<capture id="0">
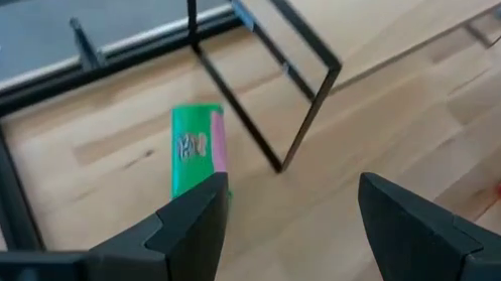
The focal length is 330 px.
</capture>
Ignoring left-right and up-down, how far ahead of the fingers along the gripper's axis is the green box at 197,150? About 10.4cm along the axis.
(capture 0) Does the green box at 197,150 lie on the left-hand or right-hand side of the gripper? Going by the photo, left.
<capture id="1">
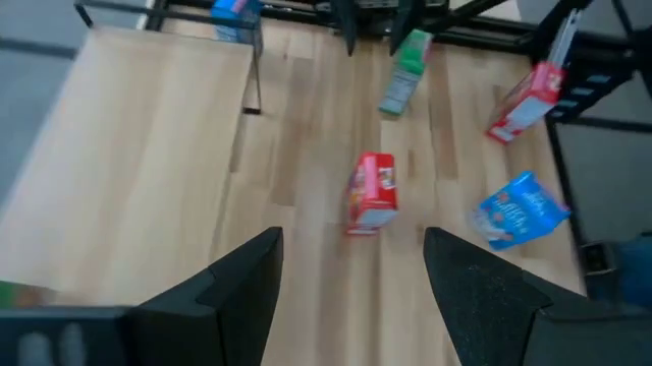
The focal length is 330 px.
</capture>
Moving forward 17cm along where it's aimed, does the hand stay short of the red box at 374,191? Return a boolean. true
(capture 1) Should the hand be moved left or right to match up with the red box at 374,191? Right, that's it.
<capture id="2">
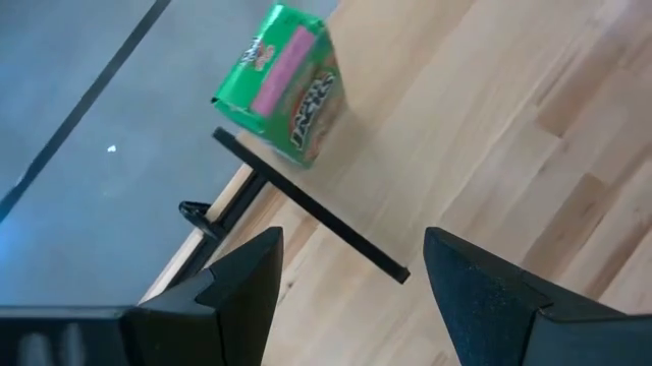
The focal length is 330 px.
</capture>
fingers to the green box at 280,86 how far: My estimate: 11.3cm.
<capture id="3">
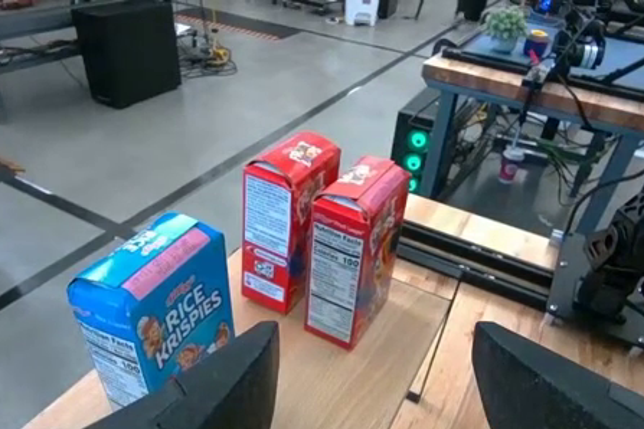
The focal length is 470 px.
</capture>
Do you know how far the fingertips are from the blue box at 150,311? Distance is 14.8cm.
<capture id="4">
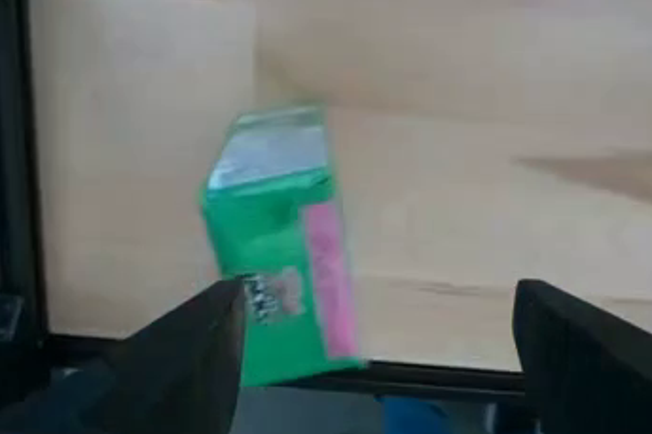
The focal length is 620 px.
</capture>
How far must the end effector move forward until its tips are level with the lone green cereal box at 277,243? 7.9cm in the pointing direction.
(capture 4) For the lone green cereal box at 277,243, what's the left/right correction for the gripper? Best guess: 2.7cm to the left.
